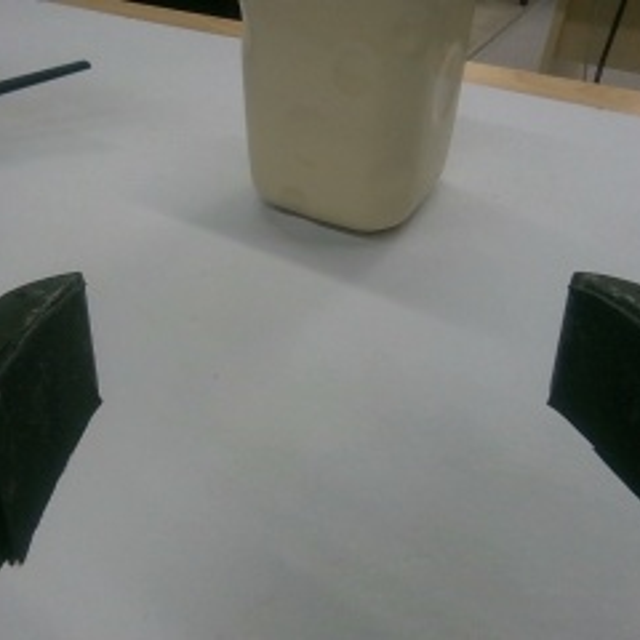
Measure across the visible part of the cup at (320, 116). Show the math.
Physical span ≈ 9.4 cm
Opposite edges: (246, 116), (454, 116)
Apparent span = 454 - 246 = 208 px
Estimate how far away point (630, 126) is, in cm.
34.9
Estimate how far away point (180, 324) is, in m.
0.23
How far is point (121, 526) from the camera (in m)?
0.17
